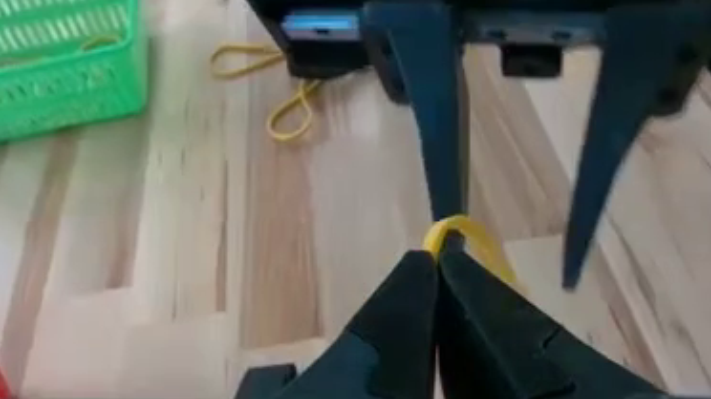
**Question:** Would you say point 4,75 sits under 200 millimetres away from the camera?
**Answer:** No

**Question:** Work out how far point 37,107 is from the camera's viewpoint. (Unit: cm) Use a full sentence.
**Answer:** In camera coordinates, point 37,107 has a depth of 35.9 centimetres.

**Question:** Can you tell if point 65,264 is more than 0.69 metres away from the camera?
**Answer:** No

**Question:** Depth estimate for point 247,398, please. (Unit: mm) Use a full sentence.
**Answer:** The camera is separated from point 247,398 by 242 millimetres.

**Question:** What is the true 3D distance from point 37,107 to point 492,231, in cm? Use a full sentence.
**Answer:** distance from point 37,107 to point 492,231 is roughly 26.4 centimetres

